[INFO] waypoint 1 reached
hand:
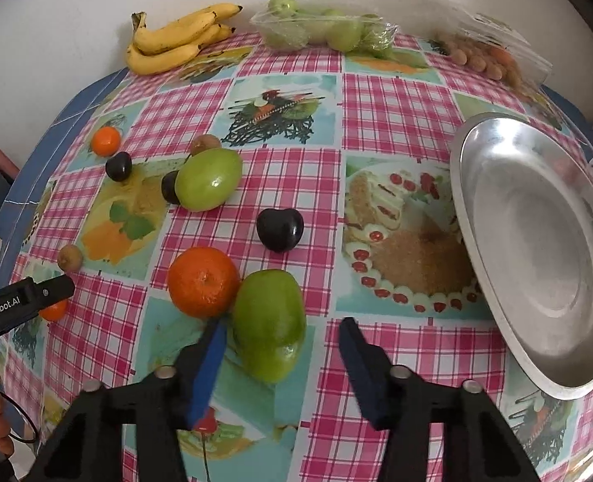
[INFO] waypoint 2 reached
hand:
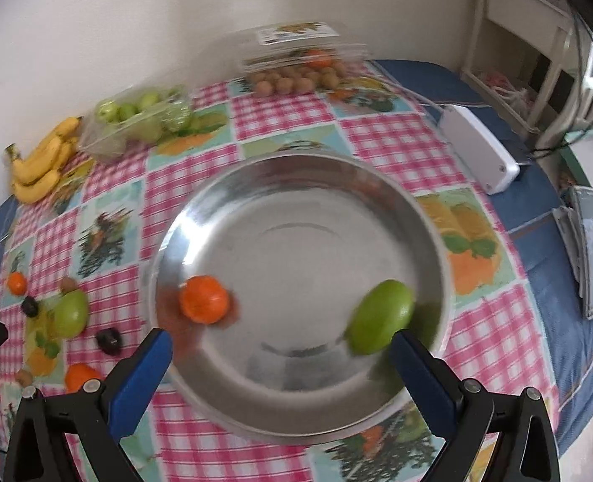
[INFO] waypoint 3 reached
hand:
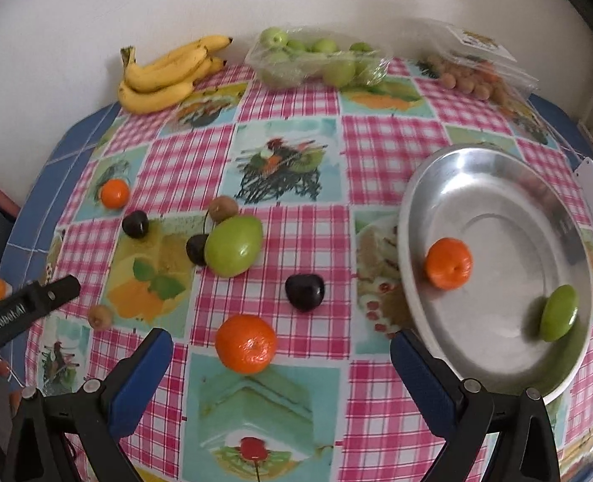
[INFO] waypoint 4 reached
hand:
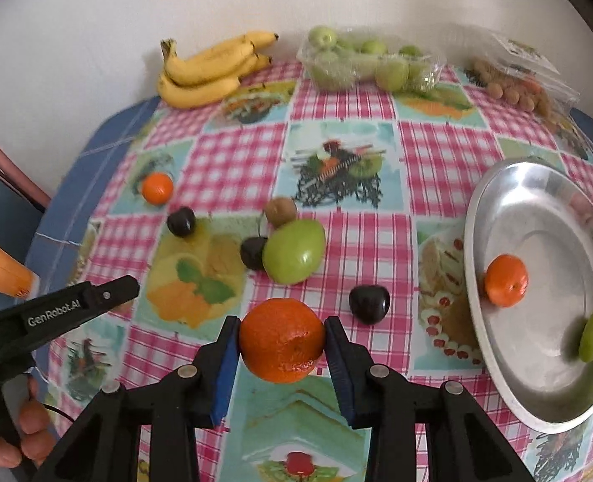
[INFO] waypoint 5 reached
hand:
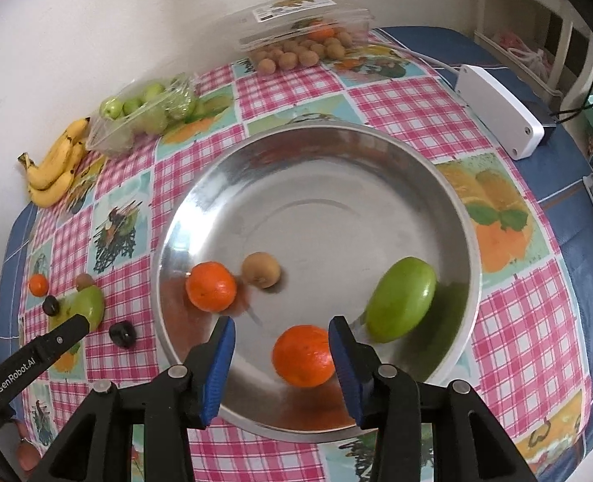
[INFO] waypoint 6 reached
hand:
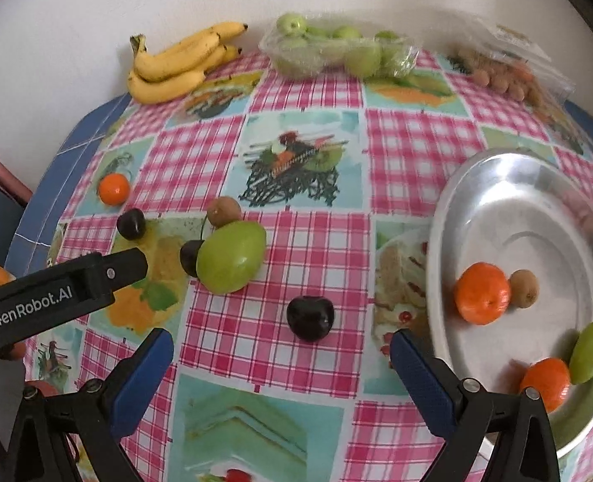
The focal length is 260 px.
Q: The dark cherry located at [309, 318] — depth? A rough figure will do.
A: 0.14 meters.
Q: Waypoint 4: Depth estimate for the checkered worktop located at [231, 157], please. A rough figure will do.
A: 0.28 meters.
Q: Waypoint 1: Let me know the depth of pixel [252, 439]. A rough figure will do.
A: 0.11 meters.
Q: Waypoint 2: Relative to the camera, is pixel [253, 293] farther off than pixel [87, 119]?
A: No.
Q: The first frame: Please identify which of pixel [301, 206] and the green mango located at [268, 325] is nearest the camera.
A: The green mango located at [268, 325].
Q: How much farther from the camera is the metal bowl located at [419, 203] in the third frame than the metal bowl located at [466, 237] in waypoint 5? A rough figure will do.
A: 0.05 meters.
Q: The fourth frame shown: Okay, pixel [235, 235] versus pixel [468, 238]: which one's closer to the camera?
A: Pixel [468, 238].
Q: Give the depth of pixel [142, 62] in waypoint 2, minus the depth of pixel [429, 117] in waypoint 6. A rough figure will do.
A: 0.09 meters.
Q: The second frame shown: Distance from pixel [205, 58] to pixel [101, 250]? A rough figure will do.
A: 0.36 meters.
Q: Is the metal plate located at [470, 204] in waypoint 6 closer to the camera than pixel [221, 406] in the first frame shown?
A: No.
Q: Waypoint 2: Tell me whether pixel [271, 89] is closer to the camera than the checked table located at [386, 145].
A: No.
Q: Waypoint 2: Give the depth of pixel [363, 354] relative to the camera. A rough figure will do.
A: 0.17 meters.
